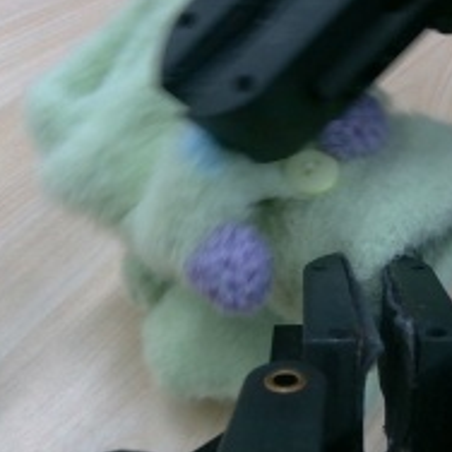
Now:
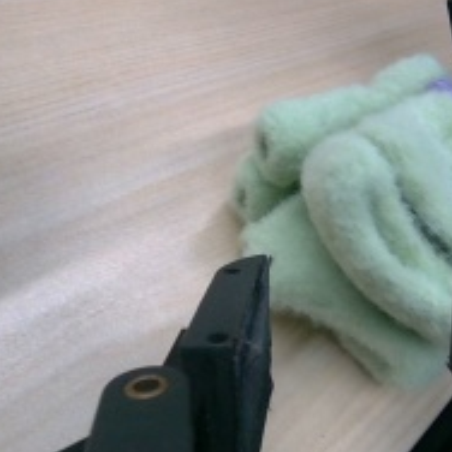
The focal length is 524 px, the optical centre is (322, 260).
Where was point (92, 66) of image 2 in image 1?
out of view
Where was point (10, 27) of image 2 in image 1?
out of view
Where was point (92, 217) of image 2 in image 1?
out of view
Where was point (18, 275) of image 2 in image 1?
out of view
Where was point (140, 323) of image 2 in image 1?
out of view
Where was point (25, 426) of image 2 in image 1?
out of view
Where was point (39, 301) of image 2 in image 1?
out of view
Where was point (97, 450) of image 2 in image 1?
on the gripper
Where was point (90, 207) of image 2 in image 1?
out of view
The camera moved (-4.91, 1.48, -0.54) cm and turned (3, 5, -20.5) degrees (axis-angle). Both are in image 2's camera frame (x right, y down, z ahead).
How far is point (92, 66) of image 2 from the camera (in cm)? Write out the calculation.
Match in image 1: out of view, so can't triangulate
Depth ≈ 17.0 cm
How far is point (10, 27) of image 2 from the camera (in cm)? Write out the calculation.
Match in image 1: out of view, so can't triangulate
Depth ≈ 16.3 cm
